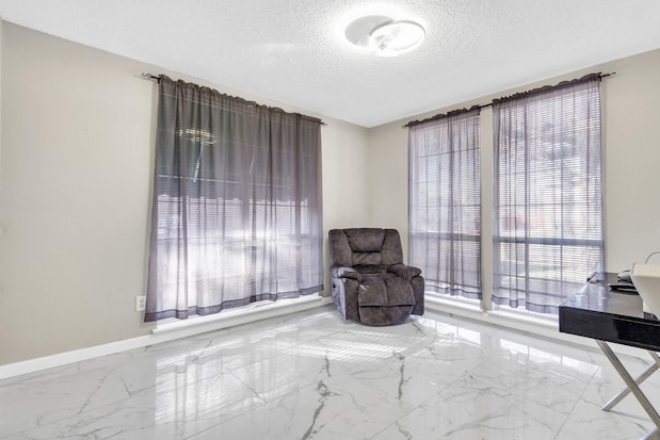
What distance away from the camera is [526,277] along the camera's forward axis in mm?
3024

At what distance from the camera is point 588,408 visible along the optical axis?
1823 mm

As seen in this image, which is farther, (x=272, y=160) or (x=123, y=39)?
(x=272, y=160)

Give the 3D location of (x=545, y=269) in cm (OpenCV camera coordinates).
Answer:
(202, 46, 291)

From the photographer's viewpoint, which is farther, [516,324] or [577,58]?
[516,324]

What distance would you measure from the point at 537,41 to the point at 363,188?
2681 mm

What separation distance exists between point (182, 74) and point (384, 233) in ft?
9.32

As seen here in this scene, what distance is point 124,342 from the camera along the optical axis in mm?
2654

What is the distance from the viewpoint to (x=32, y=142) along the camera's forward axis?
7.47ft

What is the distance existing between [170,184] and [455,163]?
2.99 meters

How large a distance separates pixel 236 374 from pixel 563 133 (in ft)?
11.3

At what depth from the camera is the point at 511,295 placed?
3119mm

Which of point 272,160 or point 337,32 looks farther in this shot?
point 272,160

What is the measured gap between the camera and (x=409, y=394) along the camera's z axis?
6.55 ft

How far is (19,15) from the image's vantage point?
2110 mm

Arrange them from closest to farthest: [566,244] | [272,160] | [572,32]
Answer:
[572,32], [566,244], [272,160]

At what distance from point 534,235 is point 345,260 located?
6.63ft

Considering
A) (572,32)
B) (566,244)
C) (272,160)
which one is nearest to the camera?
(572,32)

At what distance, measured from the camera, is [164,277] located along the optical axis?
2.78 m

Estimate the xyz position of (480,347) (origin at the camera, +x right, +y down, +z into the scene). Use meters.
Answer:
(1.30, 1.11, 2.70)

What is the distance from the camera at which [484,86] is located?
3145mm

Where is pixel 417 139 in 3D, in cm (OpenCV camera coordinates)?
(112, -104, 399)

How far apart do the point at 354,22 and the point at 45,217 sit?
2.62m
